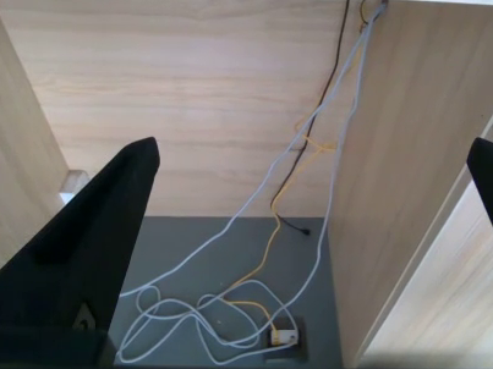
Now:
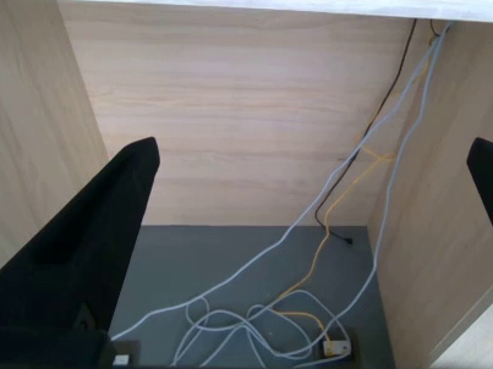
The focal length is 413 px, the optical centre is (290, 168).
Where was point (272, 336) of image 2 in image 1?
[220, 325]
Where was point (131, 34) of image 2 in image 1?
[65, 23]
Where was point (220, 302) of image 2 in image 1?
[171, 291]
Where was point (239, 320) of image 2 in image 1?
[188, 309]
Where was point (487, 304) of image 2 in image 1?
[399, 290]
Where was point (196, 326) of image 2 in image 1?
[145, 315]
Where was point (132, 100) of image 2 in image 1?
[75, 90]
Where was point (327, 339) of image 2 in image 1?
[273, 327]
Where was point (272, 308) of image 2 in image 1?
[222, 297]
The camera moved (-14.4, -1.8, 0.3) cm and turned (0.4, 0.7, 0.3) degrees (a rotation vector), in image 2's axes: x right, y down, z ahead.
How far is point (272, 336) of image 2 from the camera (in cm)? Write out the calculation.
In image 1: (220, 325)
Lens distortion: small
Corrected for the turn = (220, 325) rotated by (-0.4, -0.7, -0.3) degrees = (215, 329)
Disparity in x = 215 - 272 = -57 px
Pixels from centre = 215 - 290 = -75 px
Depth = (focal length * move right - pixels from centre * move ahead) / disparity = (413 * (-14.4) - (-75) * 0.3) / (-57) = (-5947.2 - (-22.5)) / (-57) = -5924.7 / (-57) = 103.9 cm
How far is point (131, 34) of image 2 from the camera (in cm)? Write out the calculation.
In image 1: (65, 23)
Lens distortion: small
Corrected for the turn = (65, 23) rotated by (-0.4, -0.7, -0.3) degrees = (58, 26)
Disparity in x = 58 - 131 = -73 px
Pixels from centre = 58 - 290 = -232 px
Depth = (focal length * move right - pixels from centre * move ahead) / disparity = (413 * (-14.4) - (-232) * 0.3) / (-73) = (-5947.2 - (-69.6)) / (-73) = -5877.6 / (-73) = 80.5 cm
